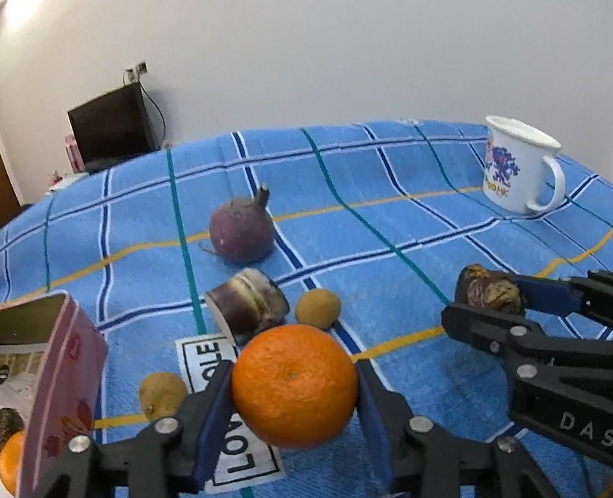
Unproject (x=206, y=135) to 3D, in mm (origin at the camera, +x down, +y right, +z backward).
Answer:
(-613, -518, -1477)

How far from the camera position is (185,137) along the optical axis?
1518 millimetres

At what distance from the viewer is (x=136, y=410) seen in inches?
5.09

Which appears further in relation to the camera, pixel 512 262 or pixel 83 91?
pixel 83 91

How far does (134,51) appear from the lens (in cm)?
126.6

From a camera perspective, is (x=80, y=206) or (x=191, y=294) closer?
(x=191, y=294)

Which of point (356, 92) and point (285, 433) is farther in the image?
point (356, 92)

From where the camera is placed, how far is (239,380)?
0.09m

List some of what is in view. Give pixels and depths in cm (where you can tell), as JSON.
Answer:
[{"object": "orange", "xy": [294, 385], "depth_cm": 8.9}, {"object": "small tan fruit", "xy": [162, 395], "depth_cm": 11.9}, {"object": "open pink tin", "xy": [69, 373], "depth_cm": 11.4}, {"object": "white label", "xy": [234, 429]}]

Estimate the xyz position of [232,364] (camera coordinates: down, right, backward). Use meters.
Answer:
(0.042, -0.027, -0.104)

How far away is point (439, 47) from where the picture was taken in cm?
91.1

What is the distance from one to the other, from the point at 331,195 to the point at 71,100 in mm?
2422

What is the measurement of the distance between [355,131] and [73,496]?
382mm

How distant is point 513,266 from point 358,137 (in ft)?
0.72

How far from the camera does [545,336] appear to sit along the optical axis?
8.2cm

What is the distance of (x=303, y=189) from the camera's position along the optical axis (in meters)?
0.30

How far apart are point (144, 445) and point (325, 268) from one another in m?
0.17

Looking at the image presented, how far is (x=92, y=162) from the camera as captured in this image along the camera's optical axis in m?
1.65
